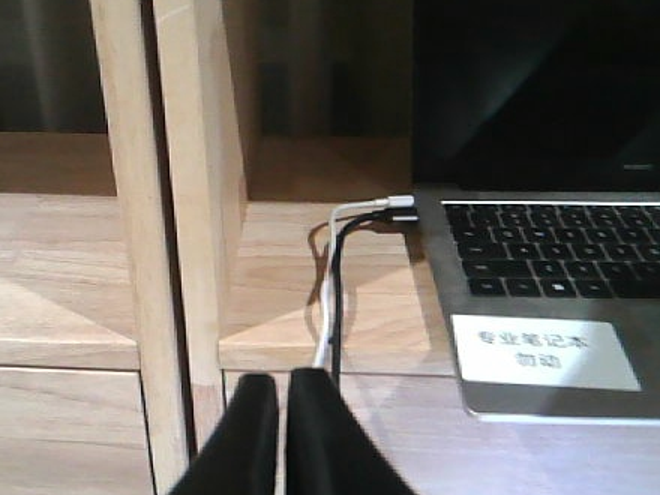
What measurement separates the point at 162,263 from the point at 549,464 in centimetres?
24.0

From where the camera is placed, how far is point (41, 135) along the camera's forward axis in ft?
2.093

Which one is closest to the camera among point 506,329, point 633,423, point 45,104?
point 633,423

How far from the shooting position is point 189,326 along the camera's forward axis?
0.382 m

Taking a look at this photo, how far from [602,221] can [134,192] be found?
0.983 ft

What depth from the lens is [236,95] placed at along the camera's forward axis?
44.9 cm

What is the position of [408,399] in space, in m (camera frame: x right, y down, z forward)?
(0.042, 0.081, 0.400)

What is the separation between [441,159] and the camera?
0.522m

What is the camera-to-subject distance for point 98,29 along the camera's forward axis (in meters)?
0.300

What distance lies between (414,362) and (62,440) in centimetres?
20.5

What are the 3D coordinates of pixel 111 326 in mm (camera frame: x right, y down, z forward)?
(-117, 43, 393)

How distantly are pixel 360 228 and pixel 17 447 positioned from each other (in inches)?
9.85

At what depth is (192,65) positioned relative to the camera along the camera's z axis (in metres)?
0.314

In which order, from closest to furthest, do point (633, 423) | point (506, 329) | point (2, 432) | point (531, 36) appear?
point (633, 423) → point (506, 329) → point (2, 432) → point (531, 36)

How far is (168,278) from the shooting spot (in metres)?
0.365

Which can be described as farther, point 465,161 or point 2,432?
point 465,161

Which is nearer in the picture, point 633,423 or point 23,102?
point 633,423

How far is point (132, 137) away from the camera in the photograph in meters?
0.324

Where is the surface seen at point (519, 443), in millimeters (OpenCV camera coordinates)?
(103, 107, 414)

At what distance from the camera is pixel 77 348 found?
0.384 metres

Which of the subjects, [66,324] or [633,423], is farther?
[66,324]

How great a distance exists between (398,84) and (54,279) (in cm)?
38.0
